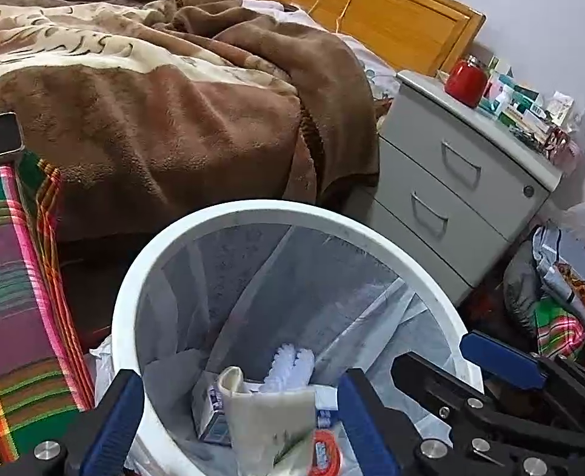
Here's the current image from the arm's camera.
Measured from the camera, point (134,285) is 18.8 centimetres away.
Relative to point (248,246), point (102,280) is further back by 24.4 centimetres.
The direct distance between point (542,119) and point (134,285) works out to 88.7 centimetres.
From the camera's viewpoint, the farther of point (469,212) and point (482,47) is point (482,47).
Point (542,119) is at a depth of 68.7 centimetres.
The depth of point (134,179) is 49.0 centimetres.
